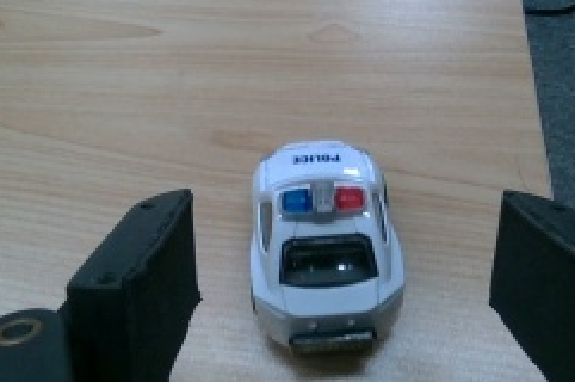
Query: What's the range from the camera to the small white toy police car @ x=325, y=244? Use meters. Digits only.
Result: 0.128
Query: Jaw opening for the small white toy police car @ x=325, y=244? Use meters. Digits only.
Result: 0.039
